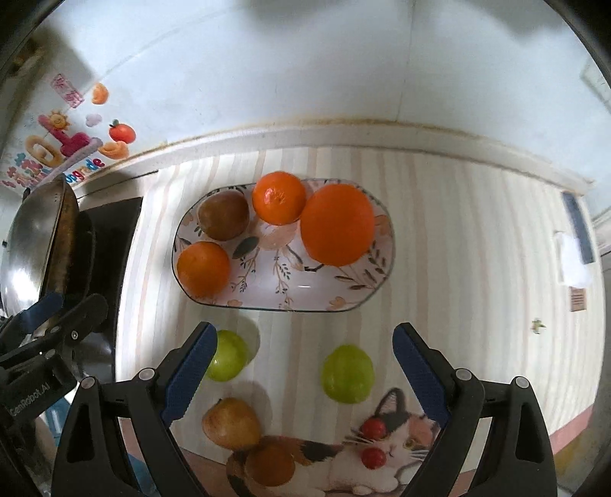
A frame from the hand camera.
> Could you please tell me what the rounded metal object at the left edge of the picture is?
It is a metal pan.
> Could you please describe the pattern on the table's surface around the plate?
It has pale stripes running along it.
> So how far away from us is the brownish fruit @ (x=223, y=216) in this picture? A rough figure will do. Spell it out.
Ten inches.
> camera to the floral oval plate @ (x=306, y=294) distance pls
A rough figure will do. Spell it out.
Ten inches.
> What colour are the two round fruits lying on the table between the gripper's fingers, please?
They are green.
> I'm trying to tell which is farther from the camera, the spot at (x=142, y=149) or the yellow-brown fruit @ (x=231, y=423).
The spot at (x=142, y=149).
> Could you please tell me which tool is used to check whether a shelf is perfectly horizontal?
A spirit level
